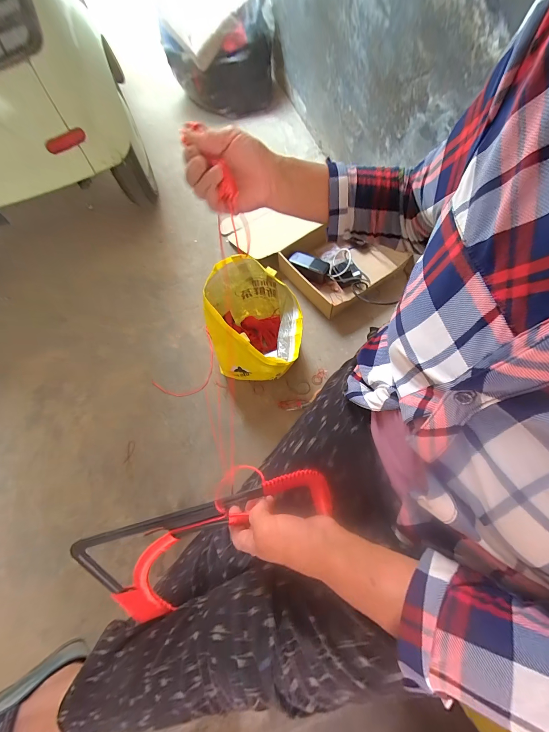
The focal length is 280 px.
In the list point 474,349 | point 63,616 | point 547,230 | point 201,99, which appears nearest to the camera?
point 547,230

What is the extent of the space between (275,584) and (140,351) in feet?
2.38

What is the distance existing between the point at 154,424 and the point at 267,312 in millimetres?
449

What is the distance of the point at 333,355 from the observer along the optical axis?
0.82m

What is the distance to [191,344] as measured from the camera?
0.84 metres

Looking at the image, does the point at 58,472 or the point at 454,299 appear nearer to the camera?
the point at 454,299

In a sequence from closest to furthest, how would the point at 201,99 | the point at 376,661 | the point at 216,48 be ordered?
the point at 376,661, the point at 216,48, the point at 201,99

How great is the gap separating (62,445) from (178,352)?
1.264 ft

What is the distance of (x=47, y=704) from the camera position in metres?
0.44

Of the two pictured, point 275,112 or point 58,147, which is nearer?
point 58,147

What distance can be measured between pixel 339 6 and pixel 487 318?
1.09 meters

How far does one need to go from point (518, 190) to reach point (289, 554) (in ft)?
1.14

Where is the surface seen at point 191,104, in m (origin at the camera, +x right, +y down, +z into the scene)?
(-0.381, -1.198, 1.293)

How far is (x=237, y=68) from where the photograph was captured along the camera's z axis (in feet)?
3.62

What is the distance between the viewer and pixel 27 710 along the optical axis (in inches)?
16.81

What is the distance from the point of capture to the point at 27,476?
2.356ft

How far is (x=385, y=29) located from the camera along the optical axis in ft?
2.22

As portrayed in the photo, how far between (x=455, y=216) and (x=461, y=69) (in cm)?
58.5

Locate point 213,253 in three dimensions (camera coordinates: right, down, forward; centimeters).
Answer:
(-21.1, -39.1, 98.2)

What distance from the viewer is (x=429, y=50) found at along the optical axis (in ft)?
1.95

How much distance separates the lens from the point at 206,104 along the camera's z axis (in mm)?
1243

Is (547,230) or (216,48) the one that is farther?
(216,48)

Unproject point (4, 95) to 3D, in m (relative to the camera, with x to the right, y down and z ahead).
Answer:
(-0.666, -0.666, 0.696)
